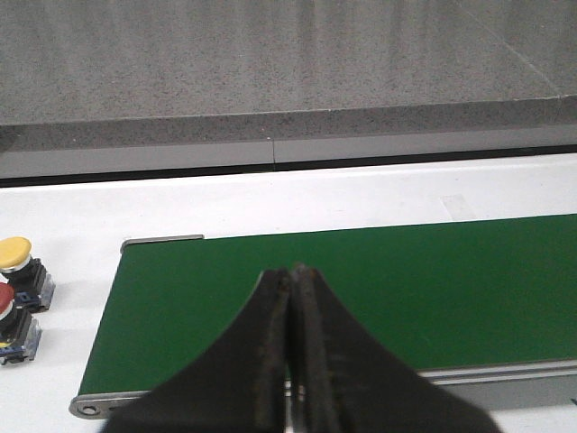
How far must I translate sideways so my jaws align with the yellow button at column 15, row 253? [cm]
left: 24.9 centimetres

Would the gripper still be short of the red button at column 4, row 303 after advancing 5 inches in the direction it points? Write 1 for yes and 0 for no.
1

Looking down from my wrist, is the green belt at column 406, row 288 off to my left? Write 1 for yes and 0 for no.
0

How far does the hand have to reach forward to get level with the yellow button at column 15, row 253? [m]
0.277 metres

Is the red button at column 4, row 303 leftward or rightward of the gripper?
left

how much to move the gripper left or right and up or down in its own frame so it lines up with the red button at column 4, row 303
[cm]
left: 23.3 centimetres / down: 14.1 centimetres

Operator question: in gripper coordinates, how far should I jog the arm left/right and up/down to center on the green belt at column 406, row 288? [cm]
right: 10.3 centimetres / down: 13.3 centimetres

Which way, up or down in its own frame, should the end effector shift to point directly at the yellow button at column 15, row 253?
down

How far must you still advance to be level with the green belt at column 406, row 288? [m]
0.229 metres

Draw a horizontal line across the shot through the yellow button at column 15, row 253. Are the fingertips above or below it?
below

